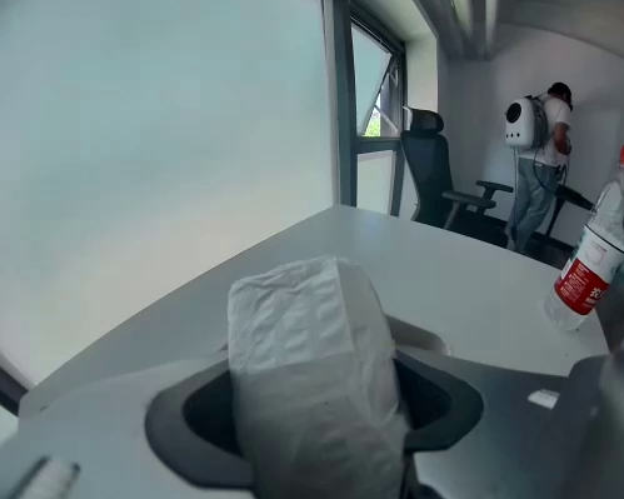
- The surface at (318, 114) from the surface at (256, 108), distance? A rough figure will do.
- 330 millimeters
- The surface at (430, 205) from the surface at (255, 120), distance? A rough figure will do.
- 1001 millimeters
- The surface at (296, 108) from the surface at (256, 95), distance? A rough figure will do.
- 195 millimeters
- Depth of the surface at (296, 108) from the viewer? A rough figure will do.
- 698 millimeters
